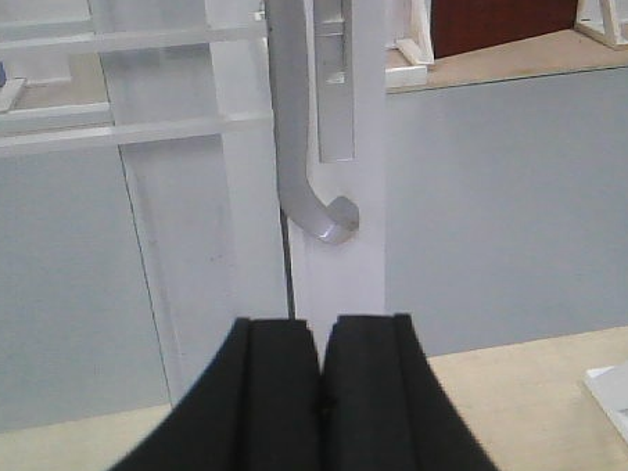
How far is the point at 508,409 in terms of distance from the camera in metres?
1.298

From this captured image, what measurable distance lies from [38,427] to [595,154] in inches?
67.93

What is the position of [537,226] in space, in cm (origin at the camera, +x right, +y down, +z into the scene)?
(59.2, -2.4, 181.5)

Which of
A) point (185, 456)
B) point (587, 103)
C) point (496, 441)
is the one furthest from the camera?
point (587, 103)

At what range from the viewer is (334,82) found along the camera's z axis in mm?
461

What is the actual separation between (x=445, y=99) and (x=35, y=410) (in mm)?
1792

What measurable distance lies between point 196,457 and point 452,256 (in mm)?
1678

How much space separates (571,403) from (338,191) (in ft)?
3.231

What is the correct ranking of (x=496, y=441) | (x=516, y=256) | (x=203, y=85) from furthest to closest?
(x=516, y=256) > (x=496, y=441) > (x=203, y=85)

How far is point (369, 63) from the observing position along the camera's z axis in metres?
0.456

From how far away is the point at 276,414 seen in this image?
0.092 metres

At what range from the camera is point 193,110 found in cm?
47.9

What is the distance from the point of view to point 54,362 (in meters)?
1.492

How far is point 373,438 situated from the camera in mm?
85

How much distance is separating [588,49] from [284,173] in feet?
9.427

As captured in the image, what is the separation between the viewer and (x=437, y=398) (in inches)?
3.81

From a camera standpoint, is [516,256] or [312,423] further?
[516,256]

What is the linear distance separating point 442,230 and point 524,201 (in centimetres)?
27.9

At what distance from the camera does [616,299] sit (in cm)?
155.4

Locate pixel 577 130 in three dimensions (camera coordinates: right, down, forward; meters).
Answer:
(0.886, -0.352, 2.286)

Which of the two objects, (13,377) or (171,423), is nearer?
(171,423)

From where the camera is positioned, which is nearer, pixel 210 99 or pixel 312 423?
pixel 312 423

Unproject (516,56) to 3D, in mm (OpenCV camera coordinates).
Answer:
(874, -774, 2913)
